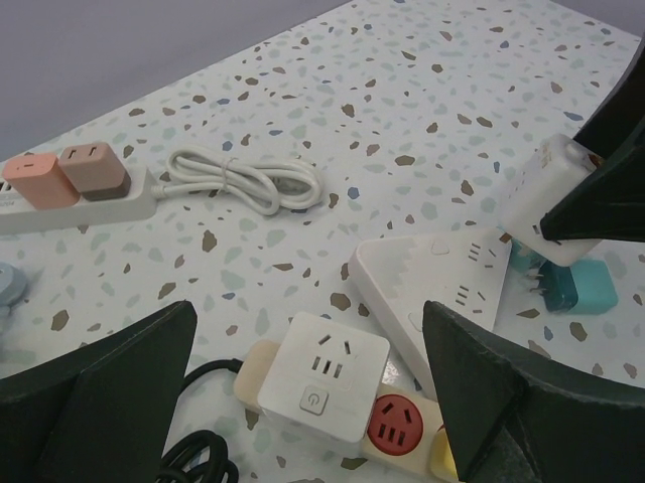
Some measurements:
Were the photo reflected across its vertical midline, where would the white triangular power strip end up, right or left?
Answer: left
Is the claim 'the white triangular power strip is nearer the camera than the white plug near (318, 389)' true?
Answer: no
Which way, left or right, is the correct direction to pan the camera to centre the white triangular power strip?
Answer: right
Does `assert z(the white triangular power strip) <= z(the white plug)` pass, with z the distance along the camera's optical axis?
Answer: no
